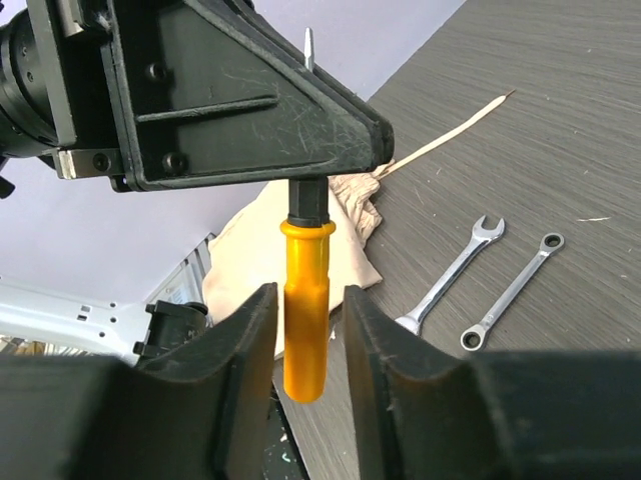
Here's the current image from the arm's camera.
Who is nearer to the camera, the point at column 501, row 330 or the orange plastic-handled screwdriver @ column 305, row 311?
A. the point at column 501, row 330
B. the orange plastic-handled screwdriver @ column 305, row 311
B
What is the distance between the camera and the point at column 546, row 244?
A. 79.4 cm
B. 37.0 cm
B
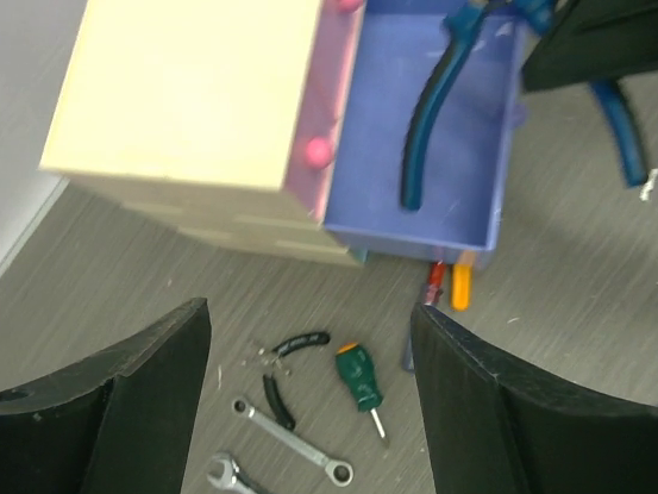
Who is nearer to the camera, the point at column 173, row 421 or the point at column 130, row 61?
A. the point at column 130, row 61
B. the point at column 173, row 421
B
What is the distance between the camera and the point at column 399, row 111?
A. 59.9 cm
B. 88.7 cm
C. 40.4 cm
C
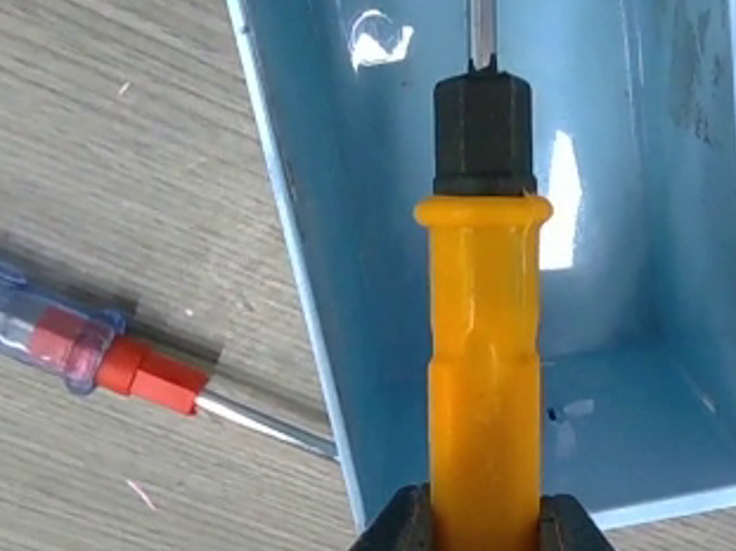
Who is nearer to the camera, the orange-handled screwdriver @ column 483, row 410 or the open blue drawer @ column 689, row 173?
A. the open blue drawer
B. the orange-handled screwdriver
B
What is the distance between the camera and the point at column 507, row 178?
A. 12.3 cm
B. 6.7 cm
A
